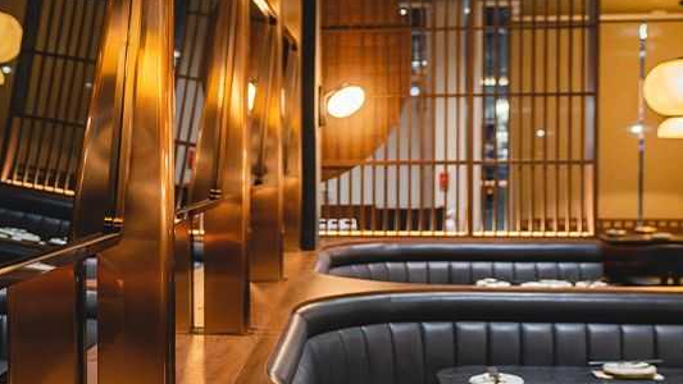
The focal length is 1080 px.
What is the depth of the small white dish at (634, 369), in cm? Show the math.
Opposite edges: (602, 370), (658, 371)
True size ≈ 18.7 cm
Apparent size = √((658 - 602)² + (371 - 370)²) = 56 px
Distance = focal length · true size / apparent size = 1080 · 18.7 / 56 = 360.6 cm
